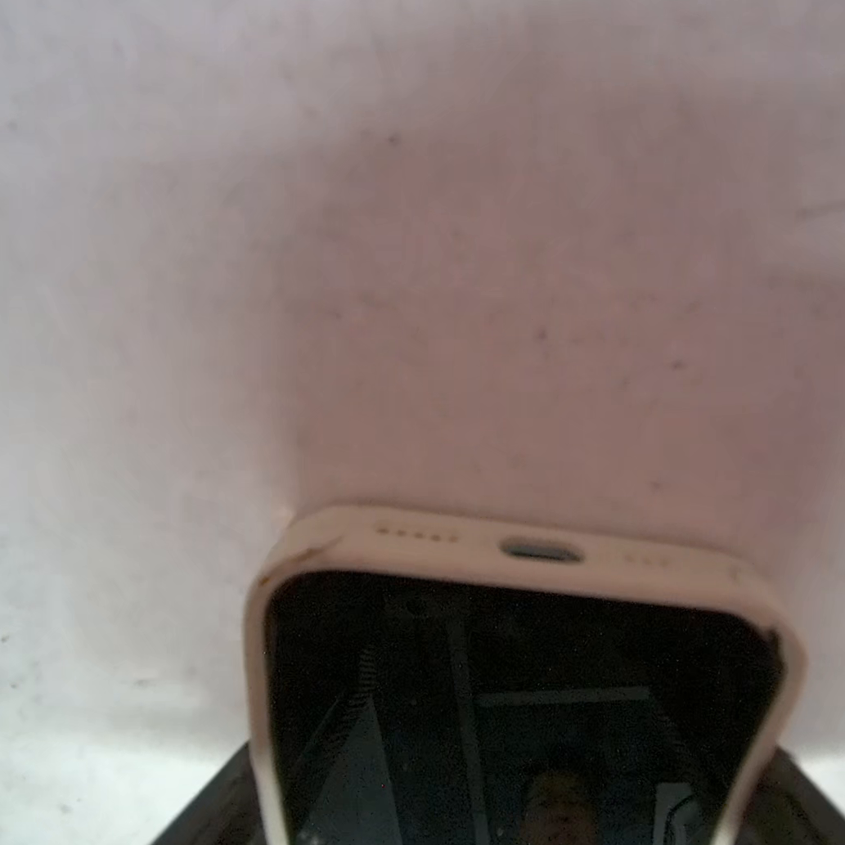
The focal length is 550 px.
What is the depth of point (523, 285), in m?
0.063
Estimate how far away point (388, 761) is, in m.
0.080
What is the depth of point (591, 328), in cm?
6.5
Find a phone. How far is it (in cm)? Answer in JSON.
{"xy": [465, 826], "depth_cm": 8.4}
